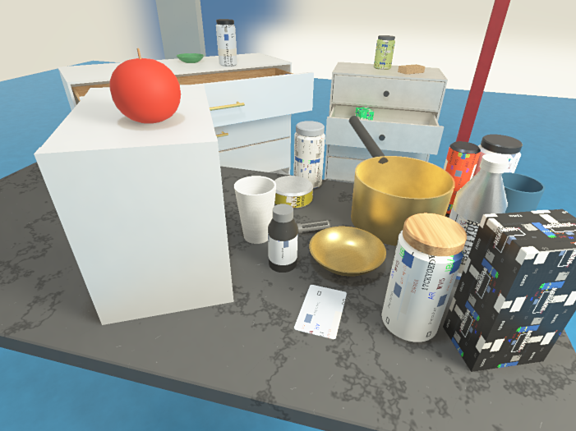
80 centimetres: is the card @ 321,312 farther than that from the camera? Return JSON. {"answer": false}
What's the distance to the point at 191,287 from the camera position? Answer in cm. Return JSON. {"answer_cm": 46.4}
Give me the depth of the can @ 293,191. Answer in cm. Return JSON. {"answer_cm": 69.3}
Give the depth of the screwdriver @ 312,226 relative to the camera. Answer in cm. Return JSON. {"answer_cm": 62.7}
Identify the one closer to the camera: the bowl @ 347,250 or the point at 185,223. Return JSON. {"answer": "point at 185,223"}
What distance is the point at 121,237 from the camera at? Answer in cm. Return JSON. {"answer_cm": 40.3}
What distance is the point at 152,298 from the camera at? Answer in cm. Return JSON. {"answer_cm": 45.8}
Could you estimate how far the point at 80,377 is from the camera? Answer in cm. Return JSON. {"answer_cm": 112.3}
